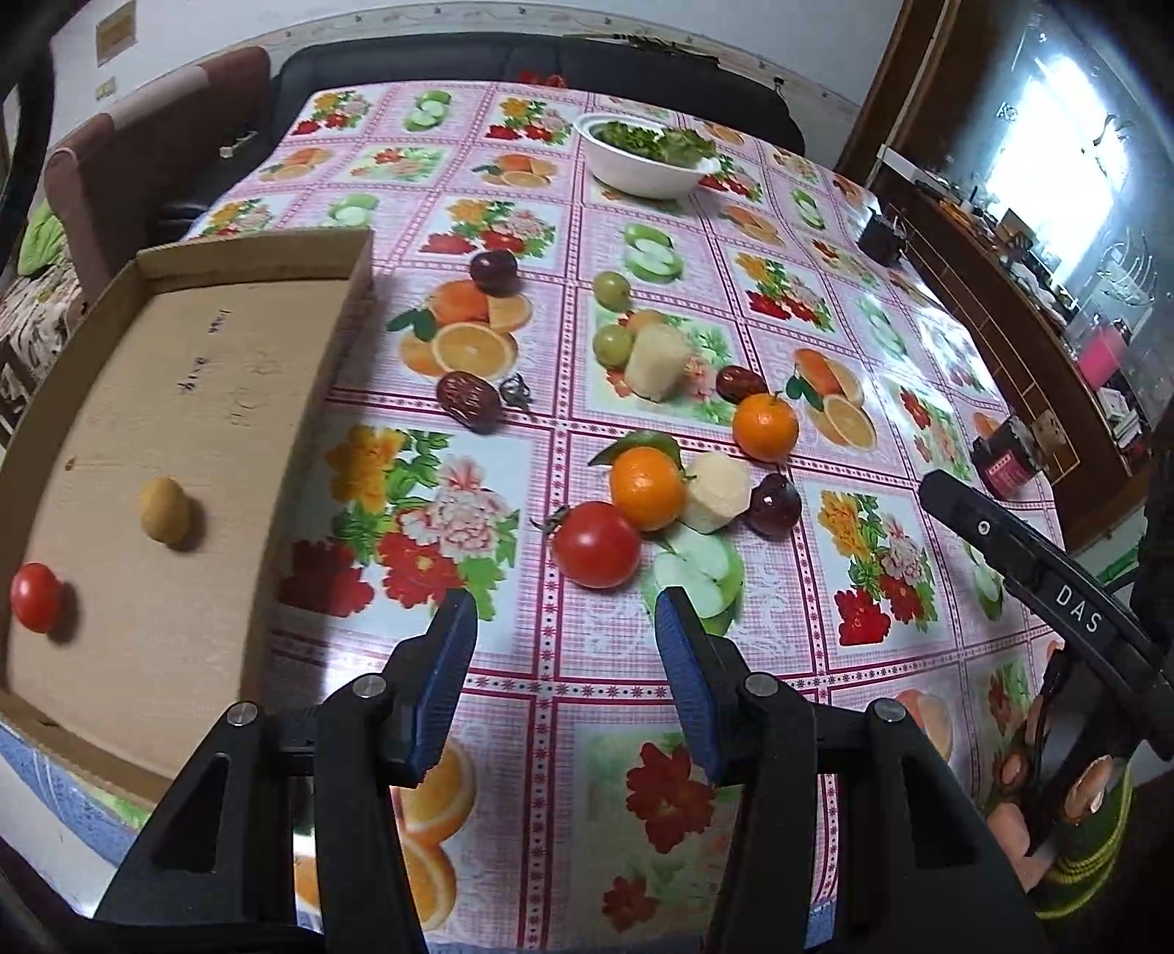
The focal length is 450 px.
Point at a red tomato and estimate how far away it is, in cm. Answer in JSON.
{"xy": [596, 544], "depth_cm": 15.8}
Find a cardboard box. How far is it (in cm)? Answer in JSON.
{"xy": [197, 369], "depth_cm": 18.5}
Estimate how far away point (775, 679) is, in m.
0.074
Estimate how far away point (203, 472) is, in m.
0.158
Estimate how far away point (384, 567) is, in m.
0.165
